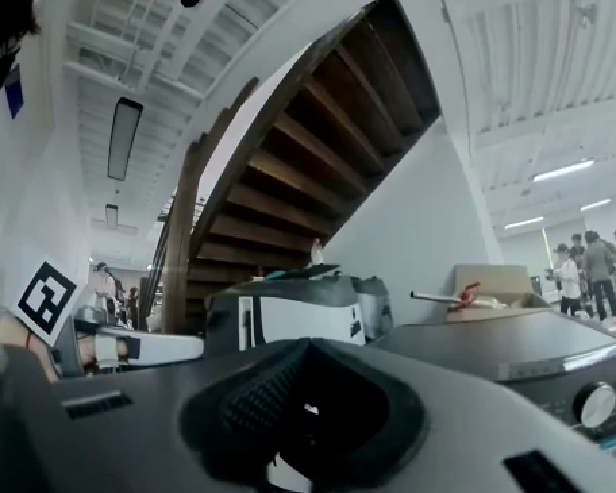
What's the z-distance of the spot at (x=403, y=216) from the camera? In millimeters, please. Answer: 1730 millimeters.
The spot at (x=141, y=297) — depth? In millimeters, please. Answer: 2401 millimeters.
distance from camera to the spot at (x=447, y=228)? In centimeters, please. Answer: 151.2 centimeters.
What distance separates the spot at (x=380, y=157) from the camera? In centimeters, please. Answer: 176.4 centimeters.
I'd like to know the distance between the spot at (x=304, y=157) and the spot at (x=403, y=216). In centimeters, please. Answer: 103.1 centimeters.
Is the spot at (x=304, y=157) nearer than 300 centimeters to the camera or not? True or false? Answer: True.
